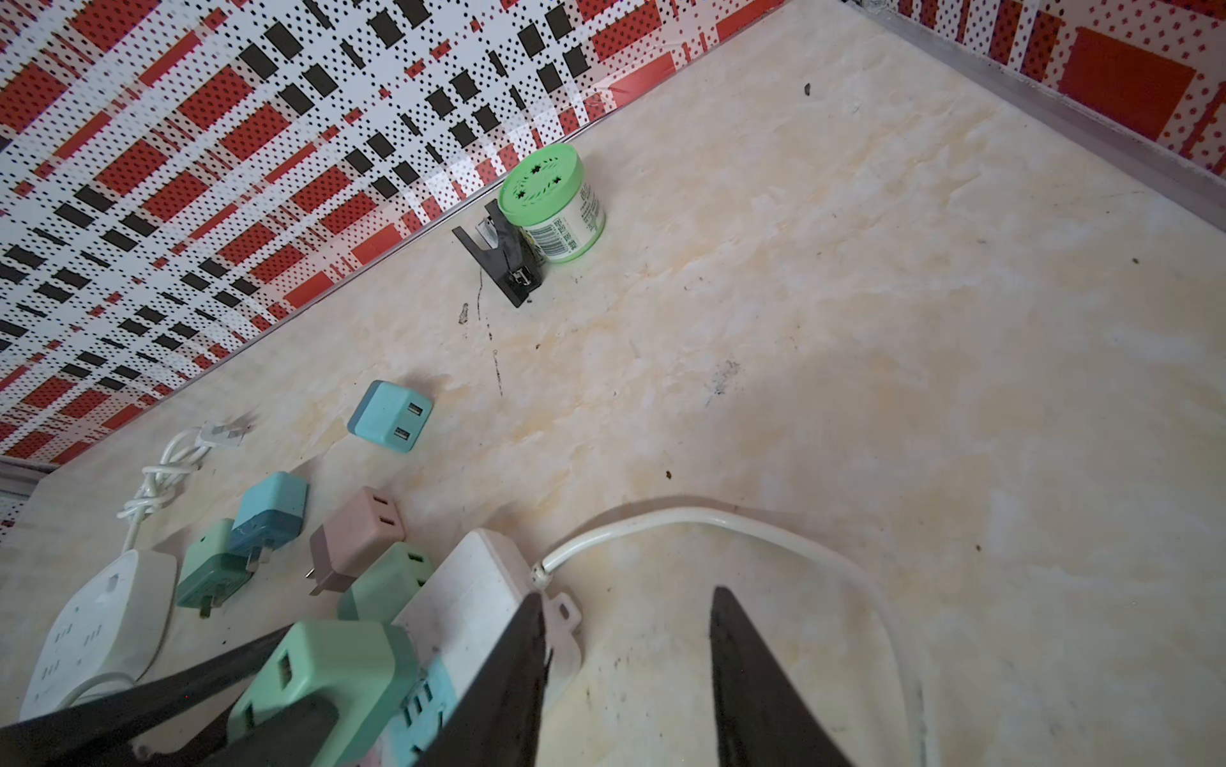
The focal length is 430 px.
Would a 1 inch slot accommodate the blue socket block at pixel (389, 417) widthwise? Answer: No.
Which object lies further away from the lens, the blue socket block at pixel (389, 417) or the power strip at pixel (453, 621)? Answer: The blue socket block.
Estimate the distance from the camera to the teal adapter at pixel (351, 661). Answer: 5.9 inches.
